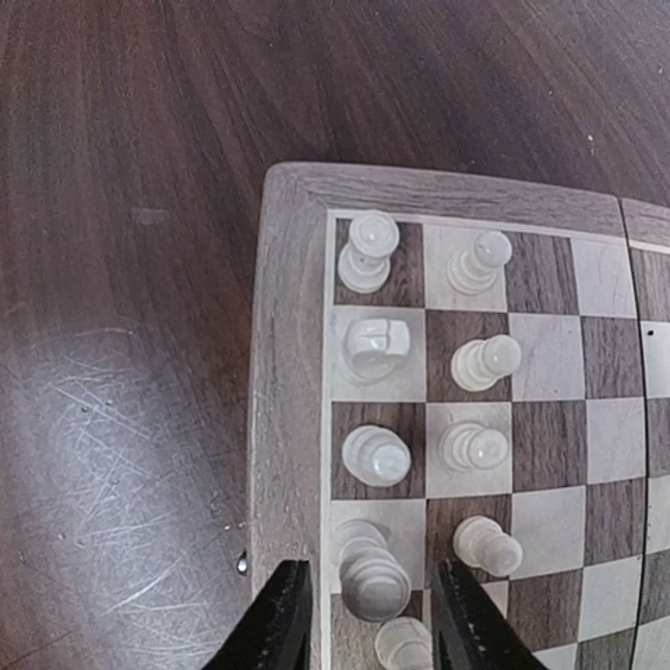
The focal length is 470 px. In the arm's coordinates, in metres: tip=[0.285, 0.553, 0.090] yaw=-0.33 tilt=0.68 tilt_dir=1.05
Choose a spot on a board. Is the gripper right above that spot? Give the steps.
Board: at (644, 492)
Spot straight below the gripper: (371, 584)
Offset right in the picture ≈ 0.112 m
Offset up in the picture ≈ 0.008 m
Picture right, in the arm's axes = (cos(yaw), sin(yaw)) = (cos(-0.33), sin(-0.33)) = (0.946, -0.324)
Picture up, in the arm's axes = (-sin(yaw), cos(yaw)) = (0.324, 0.946)
Move = offset right · picture right + offset up · picture up = 0.112 · (0.946, -0.324) + 0.008 · (0.324, 0.946) = (0.109, -0.029) m
Goal = tip + move = (0.285, 0.553) + (0.109, -0.029) = (0.394, 0.524) m
Distance to move = √(0.109² + (-0.029)²) = 0.113 m
Lined up (within 0.02 m)? 0.113 ≥ 0.02, so no
